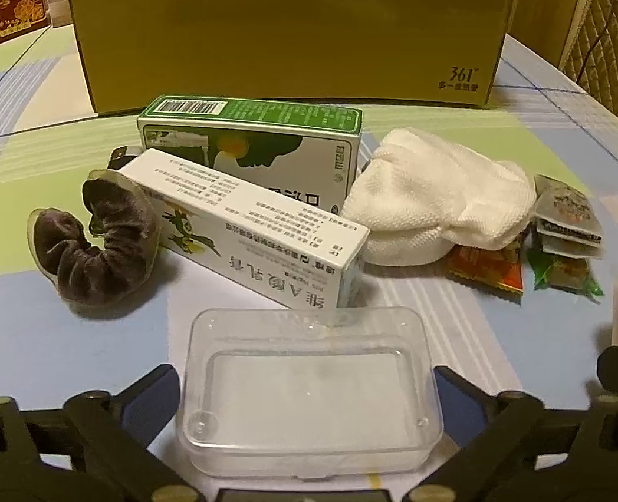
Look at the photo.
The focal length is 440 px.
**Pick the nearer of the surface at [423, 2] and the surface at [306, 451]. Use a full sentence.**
Comparing the surface at [423, 2] and the surface at [306, 451], the smaller distance from the camera belongs to the surface at [306, 451].

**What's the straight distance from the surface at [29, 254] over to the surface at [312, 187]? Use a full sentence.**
Going straight from the surface at [29, 254] to the surface at [312, 187] covers 165 mm.

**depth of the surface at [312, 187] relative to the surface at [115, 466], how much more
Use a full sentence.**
The extra depth of the surface at [312, 187] over the surface at [115, 466] is 161 mm.

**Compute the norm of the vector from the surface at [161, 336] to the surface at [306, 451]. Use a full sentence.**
Measured in 3D, the distance from the surface at [161, 336] to the surface at [306, 451] is 81 mm.

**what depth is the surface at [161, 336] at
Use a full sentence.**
The surface at [161, 336] has a depth from the camera of 184 mm.

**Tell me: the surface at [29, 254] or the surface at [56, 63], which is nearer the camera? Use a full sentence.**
The surface at [29, 254] and the surface at [56, 63] differ in depth, and the closer of them is the surface at [29, 254].

